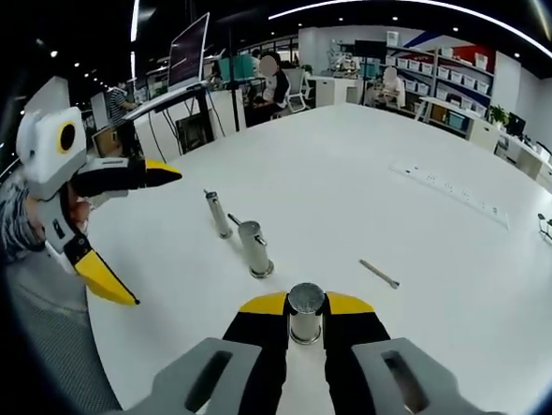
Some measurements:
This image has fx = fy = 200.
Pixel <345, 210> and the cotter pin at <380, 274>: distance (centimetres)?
Roughly 10.9 centimeters.
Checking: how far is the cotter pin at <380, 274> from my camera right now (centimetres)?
The depth is 17.9 centimeters.
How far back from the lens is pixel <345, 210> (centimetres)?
Close to 26.4 centimeters.
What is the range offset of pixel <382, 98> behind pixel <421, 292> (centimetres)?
Depth difference is 289.0 centimeters.
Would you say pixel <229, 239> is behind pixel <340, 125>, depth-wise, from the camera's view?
no
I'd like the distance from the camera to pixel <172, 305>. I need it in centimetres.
About 17.4 centimeters.
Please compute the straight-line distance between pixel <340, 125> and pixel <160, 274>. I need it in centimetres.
Best guess: 61.6 centimeters.
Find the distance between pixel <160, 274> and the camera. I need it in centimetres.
Approximately 20.5 centimeters.
